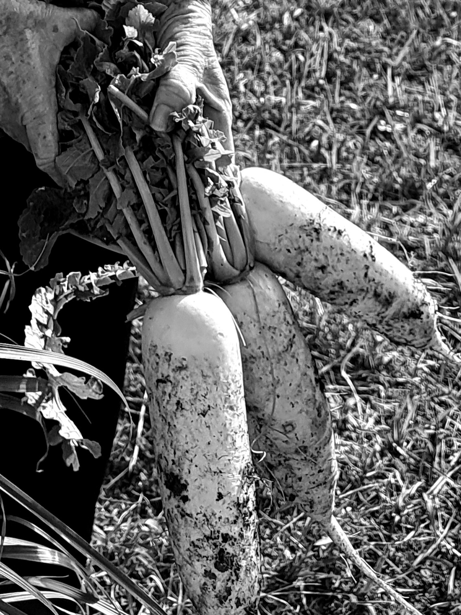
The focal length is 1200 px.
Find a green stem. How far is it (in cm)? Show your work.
Pixel: (128, 208)
Edge pixels: (82, 118), (165, 284)
Apparent size = √((165 - 82)² + (284 - 118)²) = 186 px
Real size ≈ 11.5 cm
Distance = focal length × real size / apparent size = 1200 × 11.5 / 186 = 74.2 cm
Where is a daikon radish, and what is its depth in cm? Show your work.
Pixel: (283, 394)
Edge pixels: (255, 265), (314, 516)
Apparent size = √((314 - 255)² + (516 - 265)²) = 258 px
Real size ≈ 17.8 cm
Distance = focal length × real size / apparent size = 1200 × 17.8 / 258 = 82.8 cm
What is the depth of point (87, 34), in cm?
72.0
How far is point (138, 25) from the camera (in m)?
0.726
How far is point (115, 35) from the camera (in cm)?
74.8
